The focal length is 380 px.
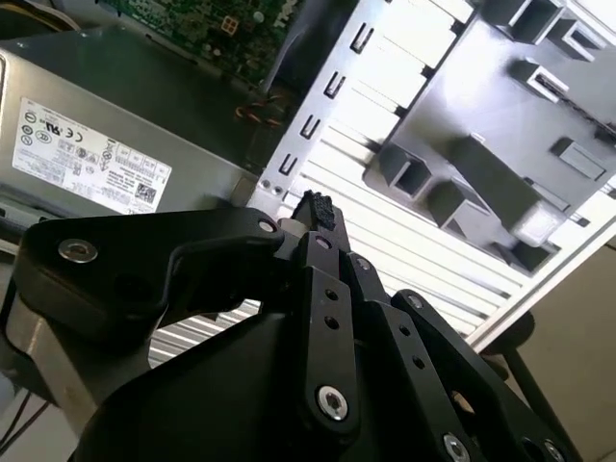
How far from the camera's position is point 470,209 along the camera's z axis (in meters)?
0.395

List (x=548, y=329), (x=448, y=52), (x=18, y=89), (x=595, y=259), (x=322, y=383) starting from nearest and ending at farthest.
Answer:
(x=322, y=383) < (x=18, y=89) < (x=448, y=52) < (x=595, y=259) < (x=548, y=329)

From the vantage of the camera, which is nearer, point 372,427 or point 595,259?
point 372,427

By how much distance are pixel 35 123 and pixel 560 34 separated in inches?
14.38

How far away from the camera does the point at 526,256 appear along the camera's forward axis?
0.405m

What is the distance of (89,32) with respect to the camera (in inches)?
9.89

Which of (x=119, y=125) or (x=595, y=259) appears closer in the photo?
(x=119, y=125)

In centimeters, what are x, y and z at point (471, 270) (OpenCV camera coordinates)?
(19.4, 4.8, 44.8)

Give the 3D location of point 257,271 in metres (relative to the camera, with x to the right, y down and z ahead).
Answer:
(-0.014, 0.012, 0.110)

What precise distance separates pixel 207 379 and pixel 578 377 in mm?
2358

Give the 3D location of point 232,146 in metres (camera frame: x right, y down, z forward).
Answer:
(-0.044, -0.049, 0.224)

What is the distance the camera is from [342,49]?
6.45 inches

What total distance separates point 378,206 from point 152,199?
0.800 feet

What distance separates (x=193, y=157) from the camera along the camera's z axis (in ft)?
0.674

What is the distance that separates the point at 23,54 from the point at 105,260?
0.573ft

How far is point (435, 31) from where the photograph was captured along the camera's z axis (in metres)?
0.312

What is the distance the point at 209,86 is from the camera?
29.7 centimetres

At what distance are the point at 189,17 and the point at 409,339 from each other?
0.304 meters

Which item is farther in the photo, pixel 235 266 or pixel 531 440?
pixel 235 266

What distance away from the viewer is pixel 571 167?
369 millimetres

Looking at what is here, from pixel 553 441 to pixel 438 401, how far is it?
31 millimetres

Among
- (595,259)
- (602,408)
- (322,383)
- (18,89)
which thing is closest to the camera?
(322,383)

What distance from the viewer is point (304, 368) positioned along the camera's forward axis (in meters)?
0.066
